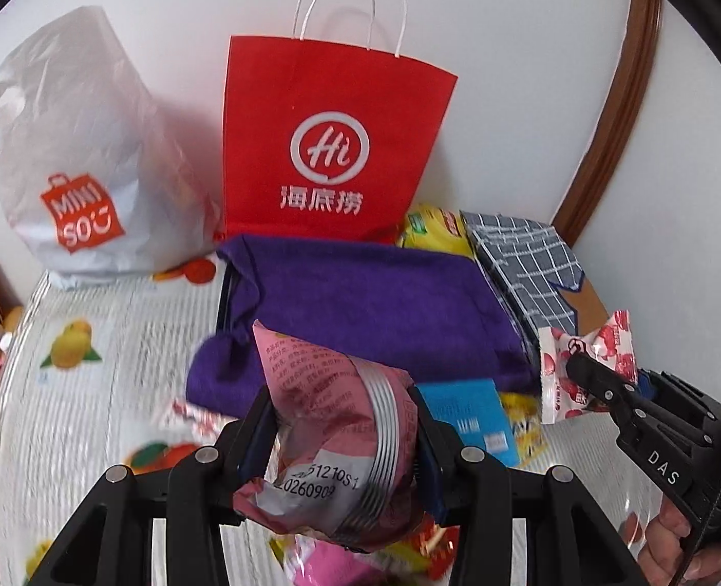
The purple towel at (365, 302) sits 37.1 centimetres from the camera.
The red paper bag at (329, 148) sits 30.9 centimetres from the camera.
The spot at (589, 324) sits 43.2 centimetres from the camera.
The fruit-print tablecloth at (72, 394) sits 19.3 centimetres from the camera.
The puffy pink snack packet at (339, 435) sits 7.9 centimetres from the camera.
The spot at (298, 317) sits 33.2 centimetres from the camera.
